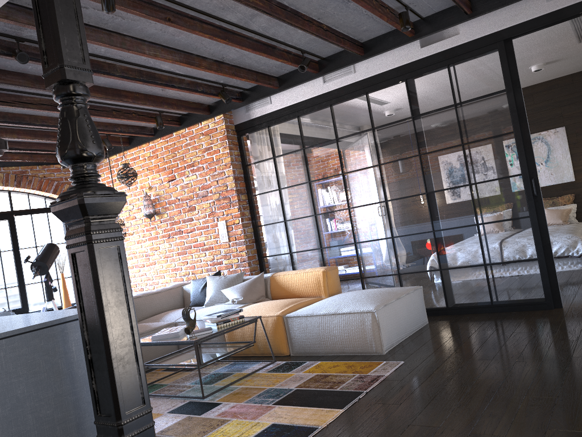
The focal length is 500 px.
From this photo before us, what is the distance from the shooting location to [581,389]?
99.1 inches

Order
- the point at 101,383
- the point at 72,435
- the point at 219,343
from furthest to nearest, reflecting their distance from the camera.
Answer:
1. the point at 219,343
2. the point at 72,435
3. the point at 101,383

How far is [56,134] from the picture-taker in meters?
6.05

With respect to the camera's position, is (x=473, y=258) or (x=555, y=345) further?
(x=473, y=258)

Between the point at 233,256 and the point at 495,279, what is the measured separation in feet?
9.68

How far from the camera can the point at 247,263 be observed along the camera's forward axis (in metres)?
5.94

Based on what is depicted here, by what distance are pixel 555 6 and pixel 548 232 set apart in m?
1.86

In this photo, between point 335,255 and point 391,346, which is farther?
point 335,255

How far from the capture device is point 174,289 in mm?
6044

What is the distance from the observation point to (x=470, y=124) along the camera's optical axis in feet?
15.1

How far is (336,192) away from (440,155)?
119cm

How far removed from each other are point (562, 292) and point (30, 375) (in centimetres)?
481

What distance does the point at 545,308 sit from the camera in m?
4.35

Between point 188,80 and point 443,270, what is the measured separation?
3.13m

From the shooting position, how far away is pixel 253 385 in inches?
140

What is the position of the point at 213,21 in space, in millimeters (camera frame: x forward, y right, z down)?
(3880, -593, -1537)

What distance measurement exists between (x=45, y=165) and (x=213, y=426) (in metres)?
5.82

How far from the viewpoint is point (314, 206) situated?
221 inches

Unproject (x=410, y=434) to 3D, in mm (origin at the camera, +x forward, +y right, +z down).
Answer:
(2345, 554, 988)

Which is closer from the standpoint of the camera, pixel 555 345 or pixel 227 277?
pixel 555 345

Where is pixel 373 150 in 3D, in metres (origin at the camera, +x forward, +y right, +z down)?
(5.16, 0.84, -0.73)

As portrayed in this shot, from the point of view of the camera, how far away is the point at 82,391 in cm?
198

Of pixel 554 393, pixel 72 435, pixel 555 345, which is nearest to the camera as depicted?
pixel 72 435
